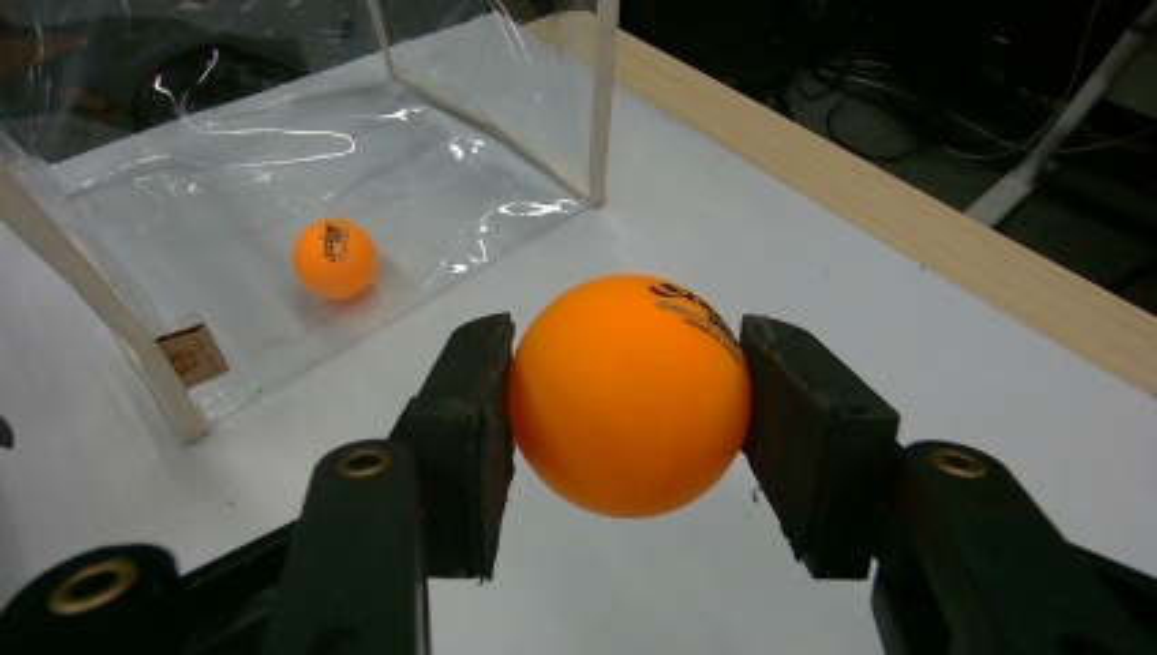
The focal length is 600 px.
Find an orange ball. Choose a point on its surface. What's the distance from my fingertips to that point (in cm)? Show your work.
Where the fingertips would meet: pixel (624, 361), depth ≈ 11.2 cm
Orange ball: pixel (628, 397), depth ≈ 7.7 cm
Forward = object depth - fingertip depth = 7.7 - 11.2 = -3.5 cm
Right of the fingertips ≈ -0.2 cm
Down from the fingertips ≈ 0.3 cm
Straight-line distance = sqrt(forward^2 + right^2 + down^2) = sqrt((-3.5)^2 + (-0.2)^2 + 0.3^2) = 3.5 cm
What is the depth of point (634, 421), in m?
0.077
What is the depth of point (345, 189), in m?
0.359
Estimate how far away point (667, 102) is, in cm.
47.4
